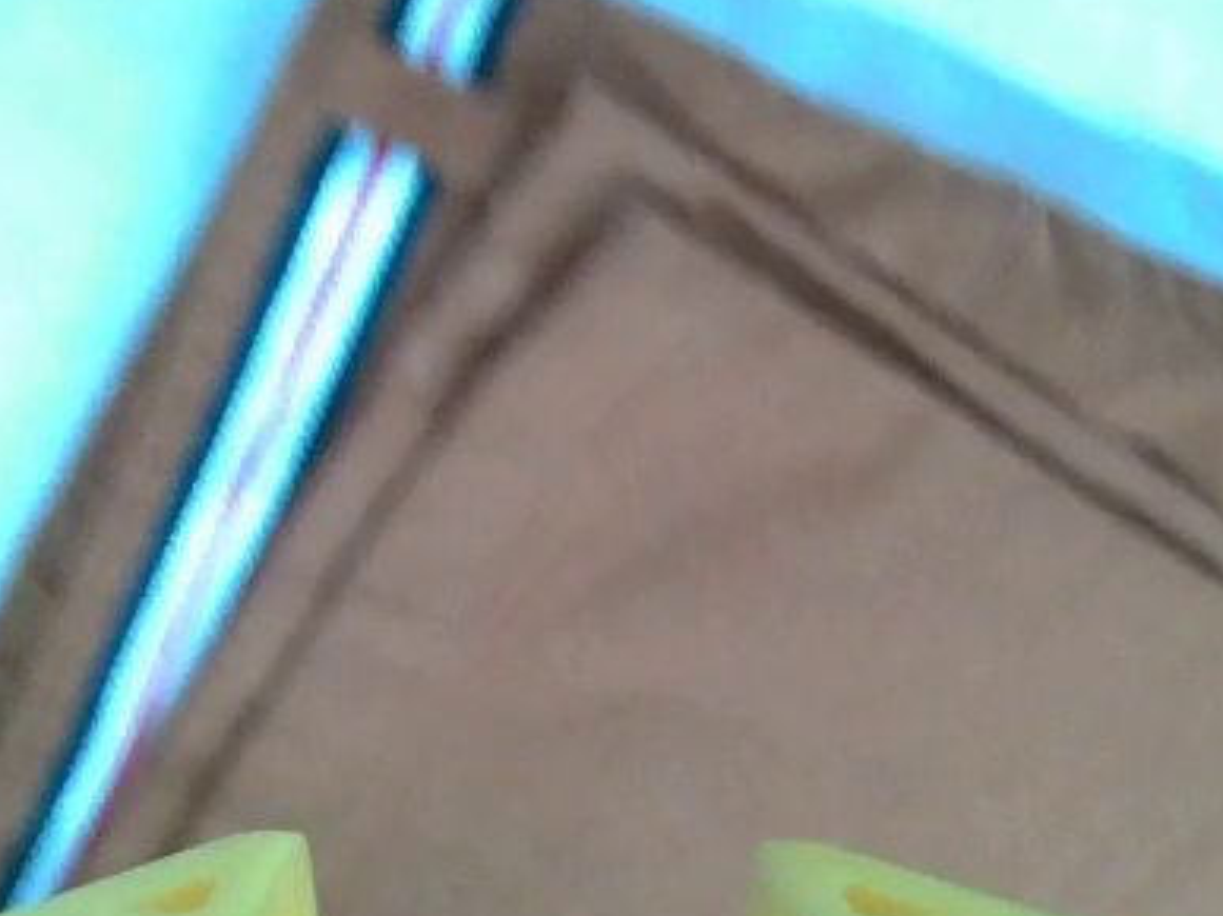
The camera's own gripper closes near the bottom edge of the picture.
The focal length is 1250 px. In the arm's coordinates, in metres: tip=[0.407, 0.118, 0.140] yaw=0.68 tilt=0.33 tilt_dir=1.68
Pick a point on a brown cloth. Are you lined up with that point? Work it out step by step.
Brown cloth: pixel (778, 481)
Where the gripper would land: (411, 546)
Gap right in the image: about 0.057 m
Gap up in the image: about 0.009 m
Image right, in the arm's axes = (cos(yaw), sin(yaw)) = (cos(0.68), sin(0.68)) = (0.778, 0.629)
Image up, in the arm's axes = (-sin(yaw), cos(yaw)) = (-0.629, 0.778)
Move = gap right * image right + gap up * image up = 0.057 * (0.778, 0.629) + 0.009 * (-0.629, 0.778) = (0.039, 0.043) m
Goal = tip + move = (0.407, 0.118) + (0.039, 0.043) = (0.446, 0.161) m
Distance to move = sqrt(0.039^2 + 0.043^2) = 0.058 m
Lined up (within 0.02 m)? 0.058 >= 0.02, so no
